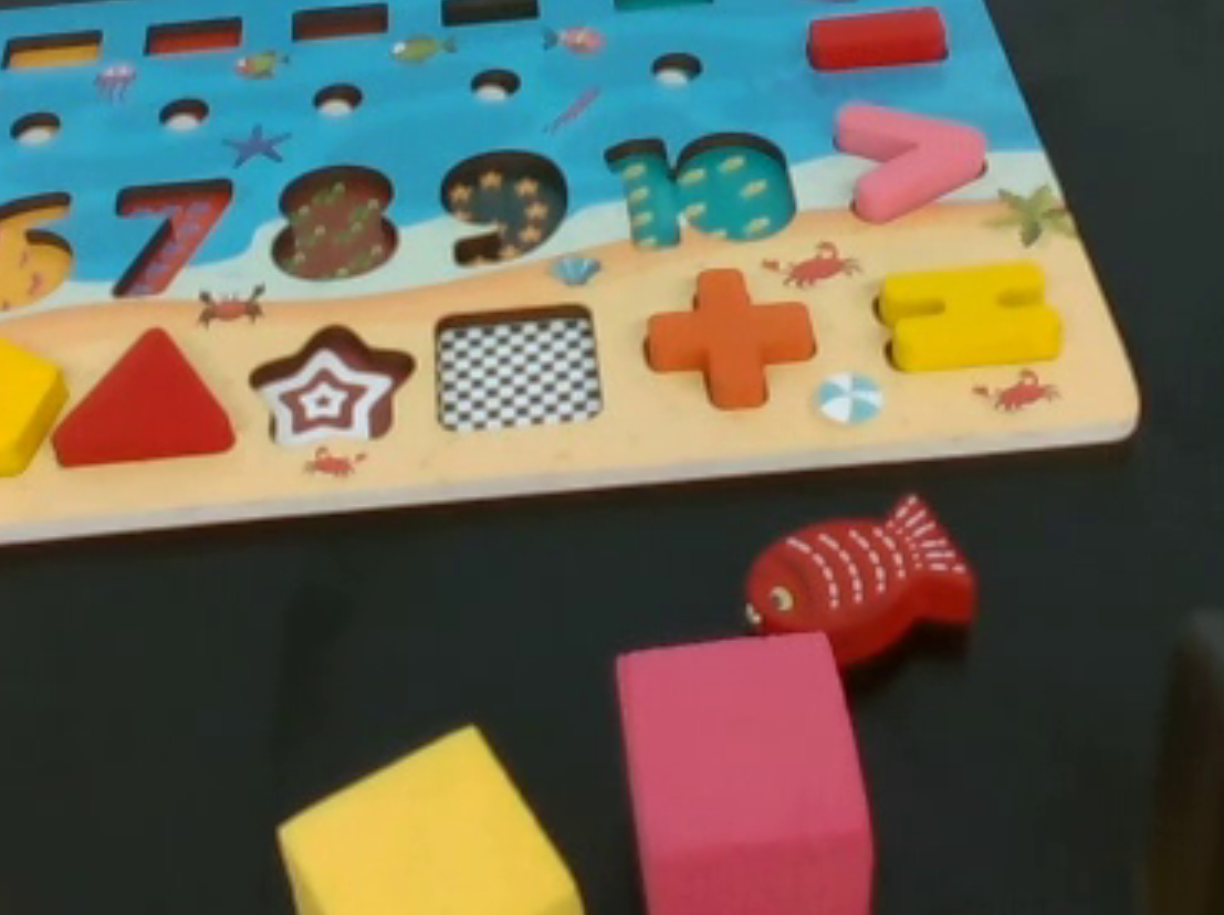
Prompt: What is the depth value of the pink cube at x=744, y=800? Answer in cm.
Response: 33.6 cm

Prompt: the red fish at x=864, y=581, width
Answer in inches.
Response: 1.1 in

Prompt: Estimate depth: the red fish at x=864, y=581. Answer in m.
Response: 0.404 m

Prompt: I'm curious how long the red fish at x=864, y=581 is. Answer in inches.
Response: 1.8 in

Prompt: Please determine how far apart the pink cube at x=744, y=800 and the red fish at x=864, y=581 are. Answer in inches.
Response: 3.1 in

